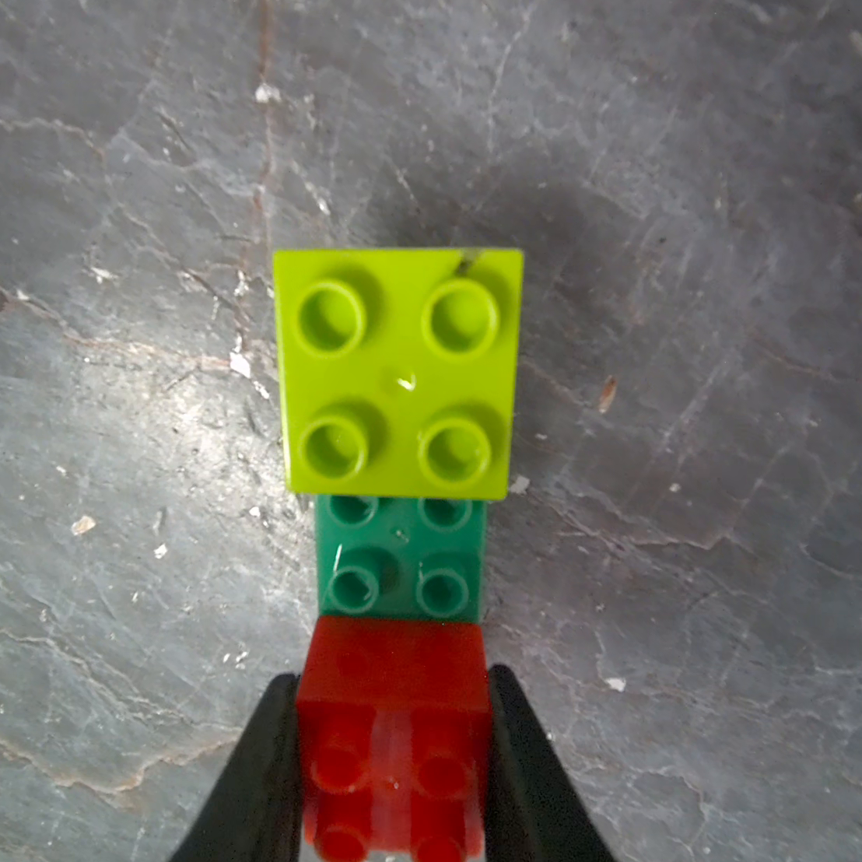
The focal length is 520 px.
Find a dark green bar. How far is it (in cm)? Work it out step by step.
Pixel: (401, 556)
Edges: (316, 557), (482, 562)
Size in pixels = √((482 - 316)² + (562 - 557)²) = 166 px
Actual size ≈ 2.9 cm
Distance from the camera = focal length · actual size / size in pixels = 520 · 2.9 / 166 = 9.1 cm
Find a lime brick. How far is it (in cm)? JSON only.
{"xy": [395, 370], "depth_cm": 7.6}
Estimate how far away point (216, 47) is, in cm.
9.6
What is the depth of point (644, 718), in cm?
12.5
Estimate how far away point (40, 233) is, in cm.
10.6
